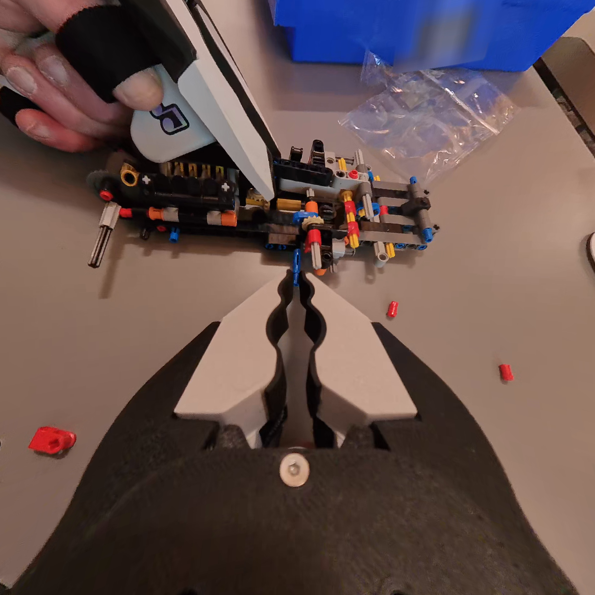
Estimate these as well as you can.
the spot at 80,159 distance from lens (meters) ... 0.17
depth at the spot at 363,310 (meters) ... 0.17
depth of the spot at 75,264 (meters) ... 0.15
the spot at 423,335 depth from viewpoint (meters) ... 0.17
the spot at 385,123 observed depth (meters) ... 0.22
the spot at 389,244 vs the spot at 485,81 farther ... spot at 485,81
